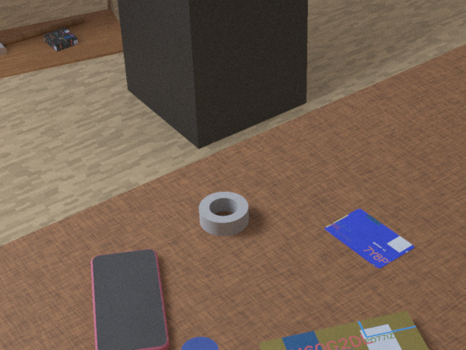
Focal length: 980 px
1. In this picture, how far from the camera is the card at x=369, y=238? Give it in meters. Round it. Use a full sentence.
As far as I can tell, the card at x=369, y=238 is 1.06 m from the camera.
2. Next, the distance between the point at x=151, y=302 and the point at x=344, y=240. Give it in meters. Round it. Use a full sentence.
The estimated distance from the point at x=344, y=240 to the point at x=151, y=302 is 0.22 m.
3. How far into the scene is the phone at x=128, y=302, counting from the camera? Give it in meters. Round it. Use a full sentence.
The estimated depth of the phone at x=128, y=302 from the camera is 0.98 m.
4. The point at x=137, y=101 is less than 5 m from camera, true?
yes
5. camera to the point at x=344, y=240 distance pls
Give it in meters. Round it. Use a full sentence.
Relative to the camera, the point at x=344, y=240 sits at a depth of 1.06 m.
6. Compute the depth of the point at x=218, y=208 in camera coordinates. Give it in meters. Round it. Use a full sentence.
The range from the camera to the point at x=218, y=208 is 1.10 m.
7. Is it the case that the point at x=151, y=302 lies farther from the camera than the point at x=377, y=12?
no
